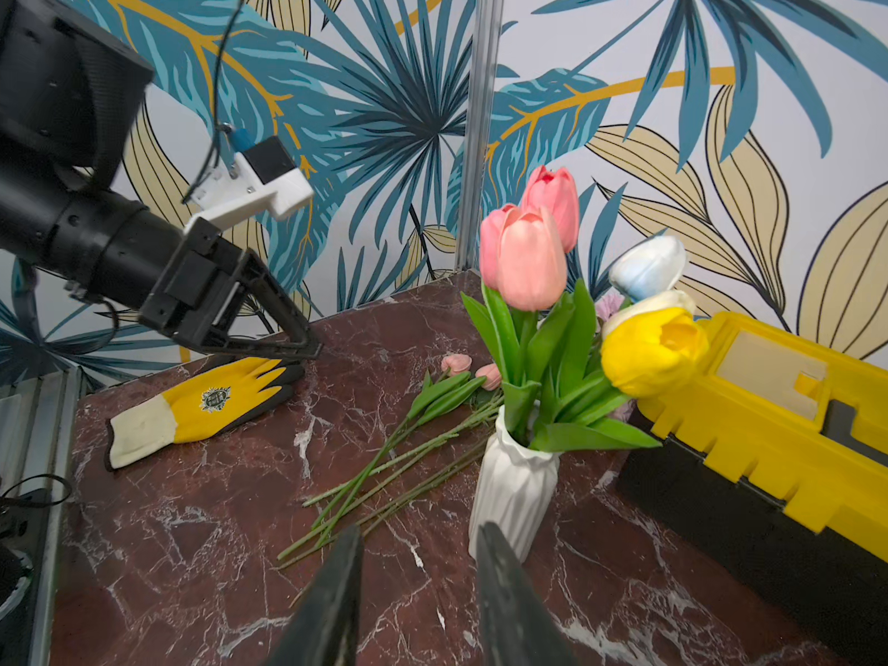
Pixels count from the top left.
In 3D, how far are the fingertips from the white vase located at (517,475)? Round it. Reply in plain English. The Euclidean distance from the gripper fingertips to the white vase located at (517,475) is 20 centimetres.
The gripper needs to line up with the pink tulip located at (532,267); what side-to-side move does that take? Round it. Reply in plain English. I need to move sideways to line up with the pink tulip located at (532,267), and the move is 5 centimetres right.
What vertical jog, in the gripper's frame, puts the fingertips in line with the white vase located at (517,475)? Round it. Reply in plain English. The TCP, moving up or down in the gripper frame to center on the white vase located at (517,475), needs to go 13 centimetres down.
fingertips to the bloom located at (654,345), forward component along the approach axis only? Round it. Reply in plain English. Depth-wise, along the approach, the bloom located at (654,345) lies in front of the fingers by 7 centimetres.
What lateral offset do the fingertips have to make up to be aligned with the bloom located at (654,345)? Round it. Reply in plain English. Measured sideways from the fingers, the position of the bloom located at (654,345) is 9 centimetres right.
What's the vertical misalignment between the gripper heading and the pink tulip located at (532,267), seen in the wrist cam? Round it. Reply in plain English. In the end effector frame, the vertical misalignment between the approach axis and the pink tulip located at (532,267) is 3 centimetres up.
